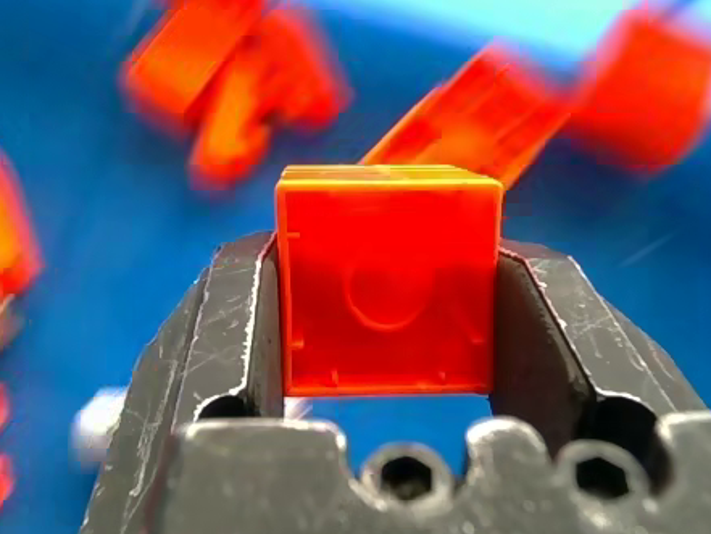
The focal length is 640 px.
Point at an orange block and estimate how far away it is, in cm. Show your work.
Pixel: (386, 279)
Edge pixels: (279, 280), (494, 280)
Apparent span = 494 − 279 = 215 px
True span ≈ 3.0 cm
Depth = focal length × true span ÷ apparent span = 640 × 3.0 ÷ 215 = 8.9 cm
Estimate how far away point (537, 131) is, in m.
0.186
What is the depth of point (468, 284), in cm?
8.9
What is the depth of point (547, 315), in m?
0.072
